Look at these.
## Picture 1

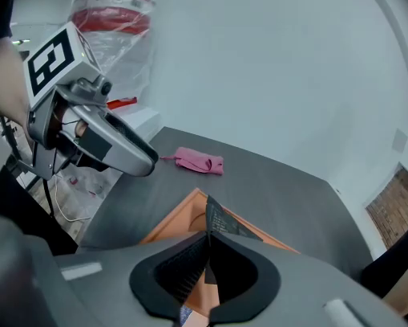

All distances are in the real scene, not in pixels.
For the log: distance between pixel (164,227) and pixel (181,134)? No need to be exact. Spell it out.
forty-four centimetres
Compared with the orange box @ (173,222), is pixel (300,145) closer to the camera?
no
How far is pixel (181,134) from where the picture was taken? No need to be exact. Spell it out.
fifty-two centimetres
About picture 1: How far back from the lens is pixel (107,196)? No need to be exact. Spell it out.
twenty-one centimetres
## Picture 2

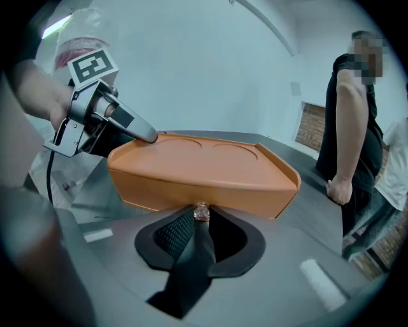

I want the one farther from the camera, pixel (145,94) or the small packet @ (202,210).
pixel (145,94)
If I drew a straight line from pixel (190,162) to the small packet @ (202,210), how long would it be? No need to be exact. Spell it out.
five centimetres
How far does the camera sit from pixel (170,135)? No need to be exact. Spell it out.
nineteen centimetres
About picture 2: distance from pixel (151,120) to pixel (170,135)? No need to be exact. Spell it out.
forty-four centimetres
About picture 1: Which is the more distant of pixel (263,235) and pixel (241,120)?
pixel (241,120)
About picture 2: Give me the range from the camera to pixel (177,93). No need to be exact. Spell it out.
forty-nine centimetres
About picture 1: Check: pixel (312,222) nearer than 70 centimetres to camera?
yes
